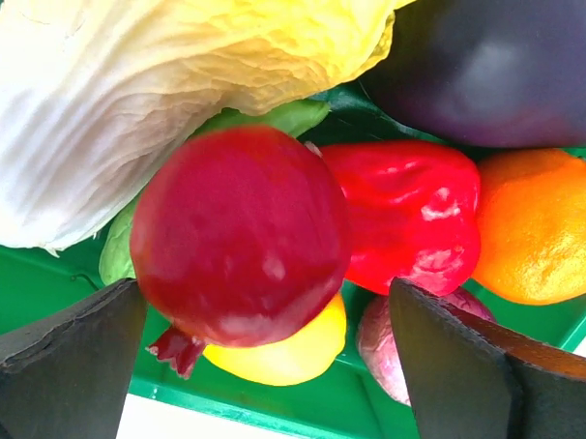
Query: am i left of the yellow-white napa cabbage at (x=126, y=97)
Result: no
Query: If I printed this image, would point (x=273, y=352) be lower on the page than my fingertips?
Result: yes
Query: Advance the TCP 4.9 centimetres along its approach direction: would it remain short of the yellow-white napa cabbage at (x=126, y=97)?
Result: no
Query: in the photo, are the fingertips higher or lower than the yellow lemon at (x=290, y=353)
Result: higher
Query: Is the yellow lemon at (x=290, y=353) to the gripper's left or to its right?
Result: right
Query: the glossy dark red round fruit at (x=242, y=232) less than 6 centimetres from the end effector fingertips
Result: yes
